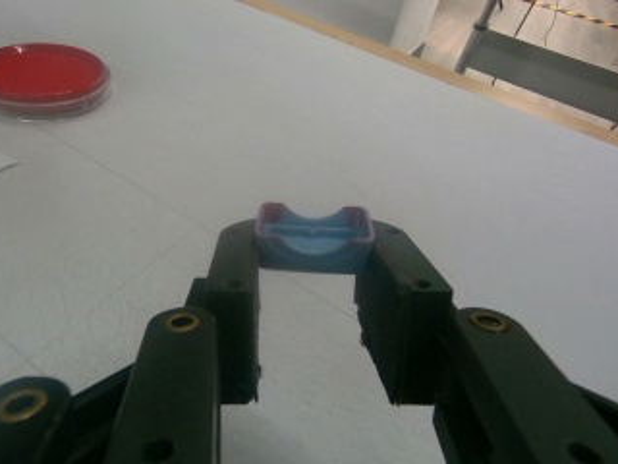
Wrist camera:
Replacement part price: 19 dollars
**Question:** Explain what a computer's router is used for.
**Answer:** A router passes data between networks, such as linking home devices to the internet.

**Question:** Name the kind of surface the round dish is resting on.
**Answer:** It is resting on a white or pale grey tabletop.

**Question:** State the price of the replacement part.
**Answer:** The replacement part costs 19 dollars.

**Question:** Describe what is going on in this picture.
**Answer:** Two dark gripper fingers hold a small, translucent blue piece with a curved notch in its top edge. Below and behind it is a pale tabletop, with a round, shallow red dish at the upper left. Past the table's wooden edge, part of the floor and a grey structure can be seen.

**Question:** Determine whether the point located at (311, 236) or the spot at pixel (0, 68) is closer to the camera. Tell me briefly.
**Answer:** That would be the point located at (311, 236).

